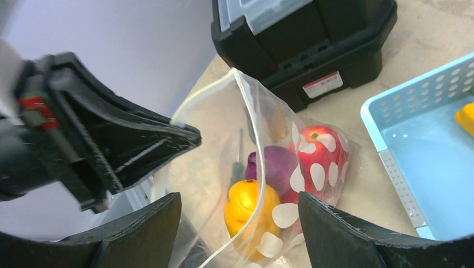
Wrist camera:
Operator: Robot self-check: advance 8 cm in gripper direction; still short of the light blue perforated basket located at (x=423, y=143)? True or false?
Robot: True.
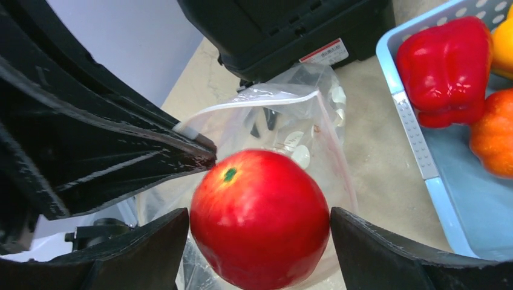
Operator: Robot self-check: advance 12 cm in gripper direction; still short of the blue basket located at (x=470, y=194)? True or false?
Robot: False.
